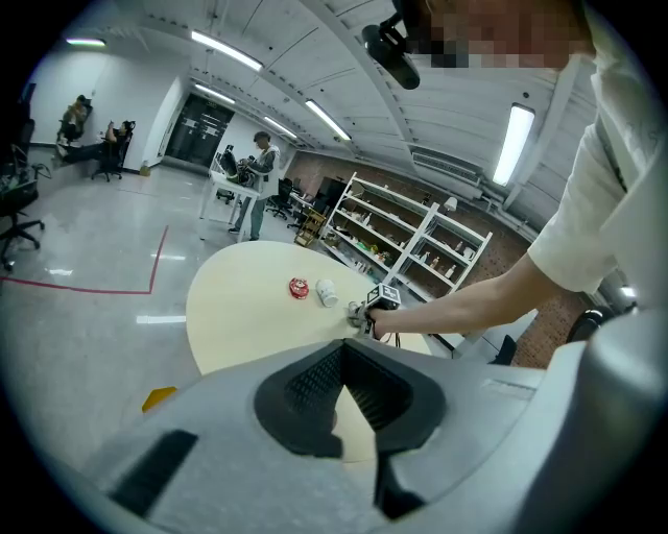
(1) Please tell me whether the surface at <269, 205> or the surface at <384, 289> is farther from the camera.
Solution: the surface at <269, 205>
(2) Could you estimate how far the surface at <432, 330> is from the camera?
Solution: 0.31 metres
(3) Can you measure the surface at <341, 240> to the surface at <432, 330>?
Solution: 3.74 metres
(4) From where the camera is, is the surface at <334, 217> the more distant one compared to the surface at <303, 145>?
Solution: nope
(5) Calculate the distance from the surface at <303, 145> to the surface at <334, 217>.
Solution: 4.01 metres
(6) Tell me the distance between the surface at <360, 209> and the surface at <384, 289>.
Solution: 3.79 metres
